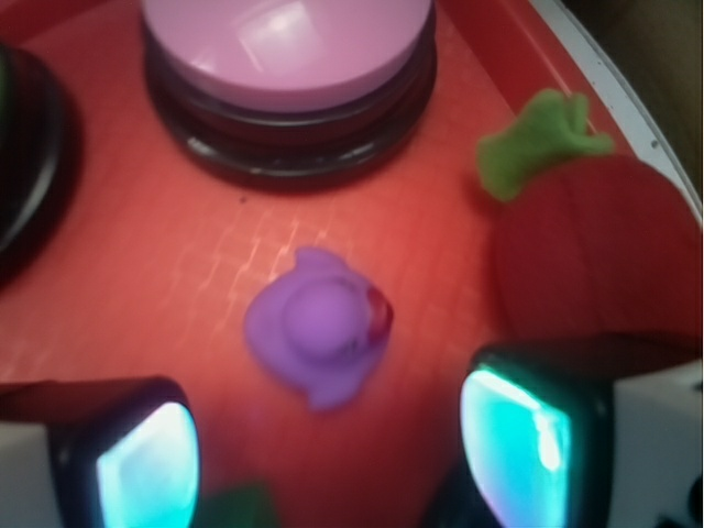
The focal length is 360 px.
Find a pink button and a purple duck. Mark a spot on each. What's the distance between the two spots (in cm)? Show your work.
Pink button: pixel (270, 55), depth ≈ 8.1 cm
Purple duck: pixel (319, 323), depth ≈ 7.4 cm
Offset in the image plane ≈ 6.1 cm
Depth offset = 8.1 − 7.4 = 0.7 cm
Distance = √(offset in the image plane² + depth offset²) = √(6.1² + 0.7²) = 6.1 cm
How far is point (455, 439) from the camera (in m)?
0.091
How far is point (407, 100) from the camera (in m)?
0.099
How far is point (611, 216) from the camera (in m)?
0.067
